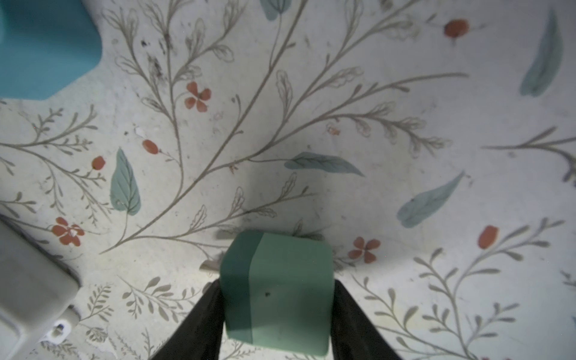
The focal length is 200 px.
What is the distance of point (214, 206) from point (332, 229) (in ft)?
0.196

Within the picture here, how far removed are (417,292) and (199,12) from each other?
0.515 ft

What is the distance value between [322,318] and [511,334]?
0.357 ft

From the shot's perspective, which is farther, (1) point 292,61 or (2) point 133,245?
(2) point 133,245

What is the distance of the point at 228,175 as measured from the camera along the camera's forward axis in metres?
0.097

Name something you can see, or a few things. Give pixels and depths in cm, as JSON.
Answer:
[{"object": "green plug", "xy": [289, 265], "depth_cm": 8.1}, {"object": "worktop", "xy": [405, 124], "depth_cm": 8.3}]

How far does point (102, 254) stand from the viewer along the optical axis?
4.65 inches

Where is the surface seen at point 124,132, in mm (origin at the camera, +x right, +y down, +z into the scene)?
(-73, -19, 96)

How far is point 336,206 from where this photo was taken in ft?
0.314

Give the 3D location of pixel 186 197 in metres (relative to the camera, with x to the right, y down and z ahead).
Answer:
(-0.046, 0.011, 0.102)

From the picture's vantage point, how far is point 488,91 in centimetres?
7.7

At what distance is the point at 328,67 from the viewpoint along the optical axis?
80 millimetres

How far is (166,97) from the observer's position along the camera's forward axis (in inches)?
3.52

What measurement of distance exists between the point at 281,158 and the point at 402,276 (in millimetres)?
83

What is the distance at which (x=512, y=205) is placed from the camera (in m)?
0.087

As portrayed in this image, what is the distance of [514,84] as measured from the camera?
0.075 meters
